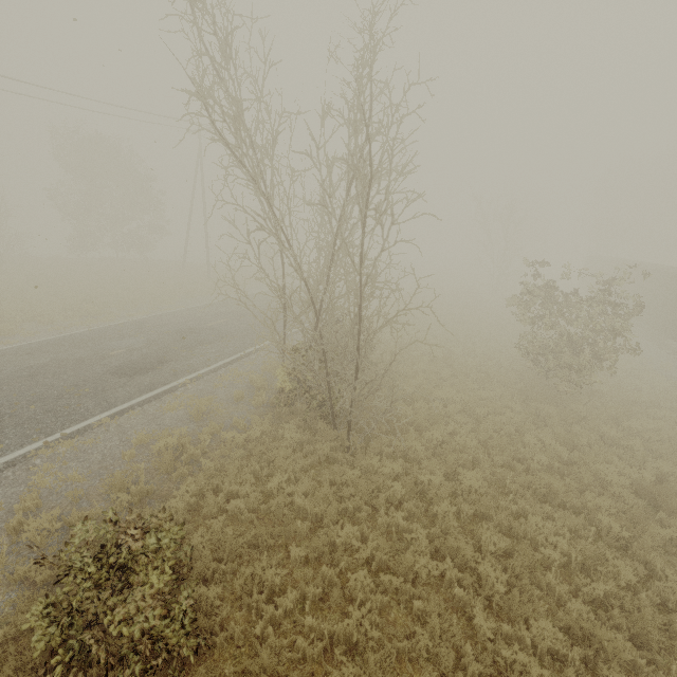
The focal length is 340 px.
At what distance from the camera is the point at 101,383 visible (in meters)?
11.3

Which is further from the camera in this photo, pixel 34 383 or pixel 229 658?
pixel 34 383

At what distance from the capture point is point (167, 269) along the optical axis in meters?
30.8

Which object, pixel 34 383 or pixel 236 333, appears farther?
pixel 236 333

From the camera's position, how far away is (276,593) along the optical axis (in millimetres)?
6055

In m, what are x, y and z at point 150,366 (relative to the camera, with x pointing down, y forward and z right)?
(1.06, 12.82, -7.11)

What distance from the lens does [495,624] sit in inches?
222

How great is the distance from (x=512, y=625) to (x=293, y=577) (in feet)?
13.0

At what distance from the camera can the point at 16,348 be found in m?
13.2

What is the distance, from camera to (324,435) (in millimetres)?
9781

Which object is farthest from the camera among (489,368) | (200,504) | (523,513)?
(489,368)

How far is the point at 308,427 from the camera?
429 inches

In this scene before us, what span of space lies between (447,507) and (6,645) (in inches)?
320

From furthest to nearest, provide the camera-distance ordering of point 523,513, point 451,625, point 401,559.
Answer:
1. point 523,513
2. point 401,559
3. point 451,625

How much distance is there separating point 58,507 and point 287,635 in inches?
199

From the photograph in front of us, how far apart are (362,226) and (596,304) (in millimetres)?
10542

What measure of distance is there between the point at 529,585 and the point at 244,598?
207 inches

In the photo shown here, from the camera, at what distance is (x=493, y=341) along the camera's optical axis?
21.5 m

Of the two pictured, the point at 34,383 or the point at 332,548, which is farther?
the point at 34,383

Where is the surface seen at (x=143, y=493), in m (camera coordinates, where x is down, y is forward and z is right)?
(3.43, 7.49, -4.32)

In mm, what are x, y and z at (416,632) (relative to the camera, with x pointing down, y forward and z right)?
(4956, 5715, 1313)
